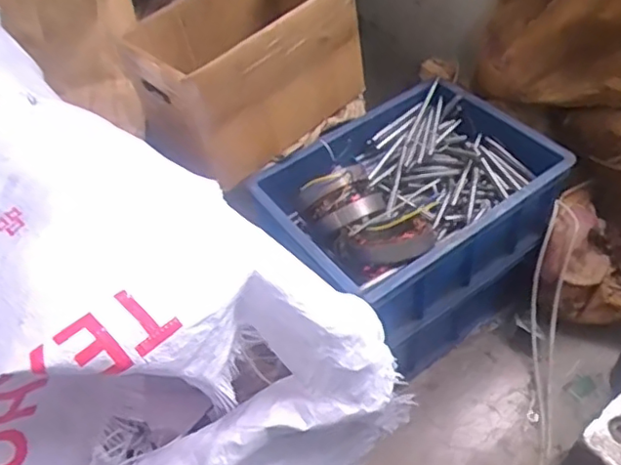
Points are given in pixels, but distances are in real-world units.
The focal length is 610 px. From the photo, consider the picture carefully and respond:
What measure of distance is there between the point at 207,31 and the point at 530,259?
0.657m

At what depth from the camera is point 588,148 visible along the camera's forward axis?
1.010 m

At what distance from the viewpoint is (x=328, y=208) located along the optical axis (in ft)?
2.914

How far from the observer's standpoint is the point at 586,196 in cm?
102.0

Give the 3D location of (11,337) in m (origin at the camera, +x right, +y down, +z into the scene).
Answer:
(-0.248, 0.087, 0.508)

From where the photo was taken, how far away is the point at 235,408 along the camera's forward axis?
2.238 feet

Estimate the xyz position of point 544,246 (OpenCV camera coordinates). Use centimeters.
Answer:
(36.9, 2.2, 96.9)

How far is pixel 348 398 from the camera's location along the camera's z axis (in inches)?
26.11

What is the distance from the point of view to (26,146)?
72.6 centimetres

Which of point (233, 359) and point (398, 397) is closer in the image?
point (233, 359)

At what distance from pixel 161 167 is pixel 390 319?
1.177 feet

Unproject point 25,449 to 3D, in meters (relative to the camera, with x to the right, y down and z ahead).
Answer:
(-0.259, 0.197, 0.559)

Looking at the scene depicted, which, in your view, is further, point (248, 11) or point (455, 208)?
point (248, 11)

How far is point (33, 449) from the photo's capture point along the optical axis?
1.845 feet

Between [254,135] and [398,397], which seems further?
[254,135]

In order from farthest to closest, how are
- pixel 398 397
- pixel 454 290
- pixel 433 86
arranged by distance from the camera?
pixel 433 86
pixel 454 290
pixel 398 397

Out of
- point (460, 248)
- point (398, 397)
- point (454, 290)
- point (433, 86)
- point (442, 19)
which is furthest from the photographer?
point (442, 19)

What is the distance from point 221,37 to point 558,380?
0.802 metres

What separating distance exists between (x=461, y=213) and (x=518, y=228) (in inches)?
3.47

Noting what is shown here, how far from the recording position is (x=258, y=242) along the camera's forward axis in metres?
0.764

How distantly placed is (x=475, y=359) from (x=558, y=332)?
0.468ft

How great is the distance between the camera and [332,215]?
895 mm

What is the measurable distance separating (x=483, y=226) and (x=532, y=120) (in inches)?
14.41
